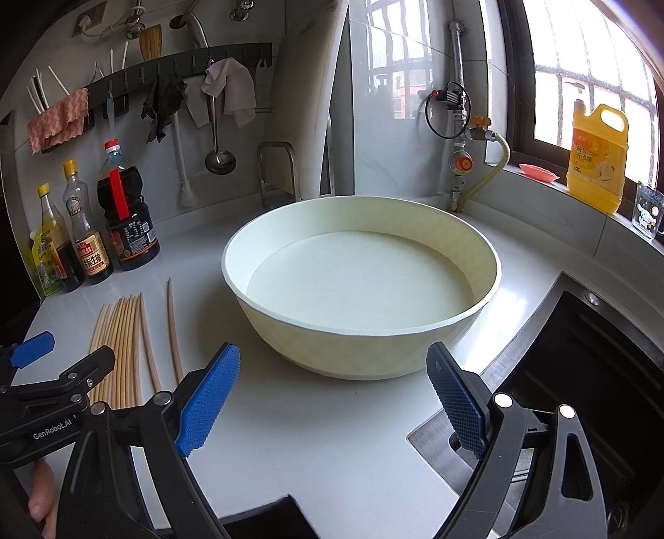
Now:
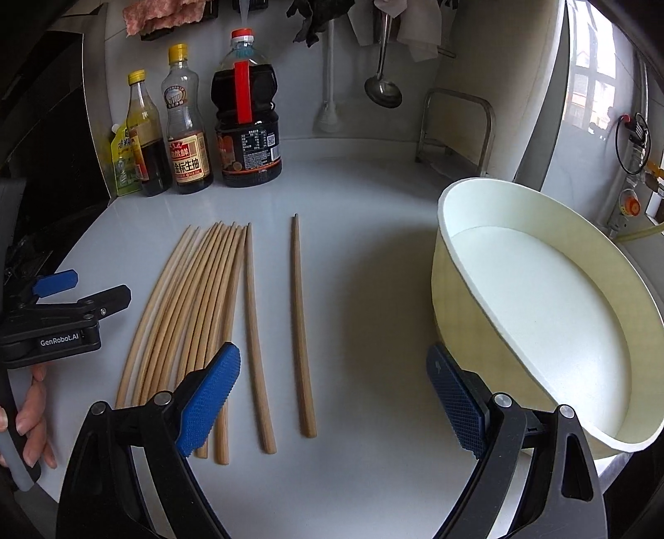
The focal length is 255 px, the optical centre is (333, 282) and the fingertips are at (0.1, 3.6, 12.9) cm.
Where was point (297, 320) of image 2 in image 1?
[176, 360]
